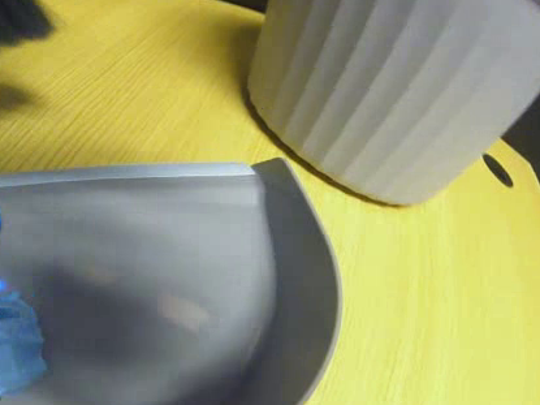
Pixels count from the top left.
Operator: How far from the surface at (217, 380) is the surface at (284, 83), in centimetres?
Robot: 20.0 cm
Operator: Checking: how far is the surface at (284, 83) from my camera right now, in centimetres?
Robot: 26.2 cm
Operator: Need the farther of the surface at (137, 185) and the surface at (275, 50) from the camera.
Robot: the surface at (275, 50)
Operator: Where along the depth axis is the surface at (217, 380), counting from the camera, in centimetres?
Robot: 14.7 cm
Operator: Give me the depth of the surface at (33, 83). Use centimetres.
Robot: 24.7 cm
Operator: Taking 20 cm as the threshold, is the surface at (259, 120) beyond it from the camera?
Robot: yes
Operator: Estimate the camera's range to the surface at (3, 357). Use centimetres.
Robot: 11.6 cm
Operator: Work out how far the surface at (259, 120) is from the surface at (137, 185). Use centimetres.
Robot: 14.7 cm
